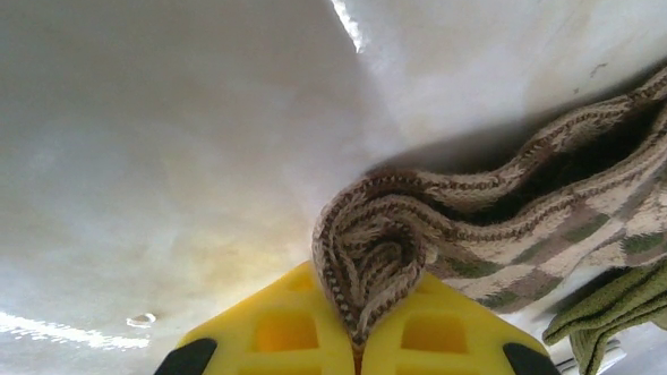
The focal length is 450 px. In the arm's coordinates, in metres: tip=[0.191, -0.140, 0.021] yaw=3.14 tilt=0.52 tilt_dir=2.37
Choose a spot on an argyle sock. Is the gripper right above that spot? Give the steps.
Argyle sock: at (385, 250)
Spot straight below the gripper: (339, 247)
Gap right in the image ≈ 0.005 m
Gap up in the image ≈ 0.013 m
Image right, in the arm's axes = (cos(yaw), sin(yaw)) = (cos(3.14), sin(3.14)) = (-1.000, 0.002)
Image up, in the arm's axes = (-sin(yaw), cos(yaw)) = (-0.002, -1.000)
Move = gap right * image right + gap up * image up = 0.005 * (-1.000, 0.002) + 0.013 * (-0.002, -1.000) = (-0.005, -0.013) m
New position = tip + move = (0.191, -0.140) + (-0.005, -0.013) = (0.186, -0.153) m
Length of the move = sqrt((-0.005)^2 + (-0.013)^2) = 0.014 m
Lined up (within 0.02 m)? 0.014 < 0.02, so yes
